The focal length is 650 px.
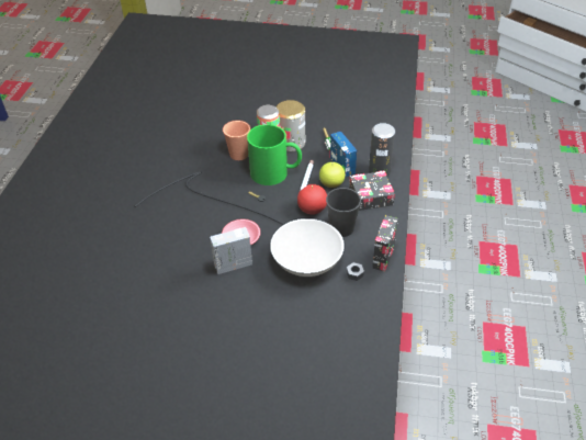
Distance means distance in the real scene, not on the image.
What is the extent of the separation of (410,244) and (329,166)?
2.803 ft

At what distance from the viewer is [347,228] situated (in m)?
1.425

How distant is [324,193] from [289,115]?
0.237m

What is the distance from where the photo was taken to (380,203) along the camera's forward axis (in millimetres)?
1501

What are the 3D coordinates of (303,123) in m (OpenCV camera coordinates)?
(0.026, -0.238, 1.616)

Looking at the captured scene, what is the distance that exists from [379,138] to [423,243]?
2.907ft

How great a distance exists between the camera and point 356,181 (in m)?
1.522

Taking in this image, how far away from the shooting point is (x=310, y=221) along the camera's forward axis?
1420mm

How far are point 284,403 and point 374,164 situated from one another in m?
0.635

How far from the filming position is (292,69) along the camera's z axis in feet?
6.326

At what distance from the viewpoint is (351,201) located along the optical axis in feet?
4.720

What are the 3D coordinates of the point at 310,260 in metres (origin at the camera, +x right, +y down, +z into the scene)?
(0.037, 0.087, 1.395)

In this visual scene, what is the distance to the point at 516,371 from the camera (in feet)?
6.299

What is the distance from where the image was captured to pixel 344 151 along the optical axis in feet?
5.070

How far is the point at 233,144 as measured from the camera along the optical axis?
159.6 cm

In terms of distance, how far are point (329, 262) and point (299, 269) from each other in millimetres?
66

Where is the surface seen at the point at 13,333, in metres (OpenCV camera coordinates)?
(-0.540, 0.219, 1.284)

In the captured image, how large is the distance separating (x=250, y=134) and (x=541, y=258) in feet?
4.030
